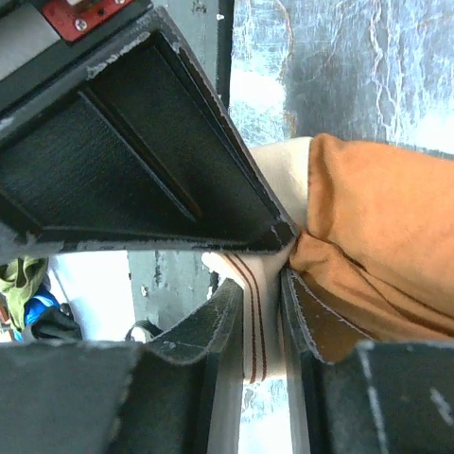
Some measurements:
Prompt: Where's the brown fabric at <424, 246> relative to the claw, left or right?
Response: right

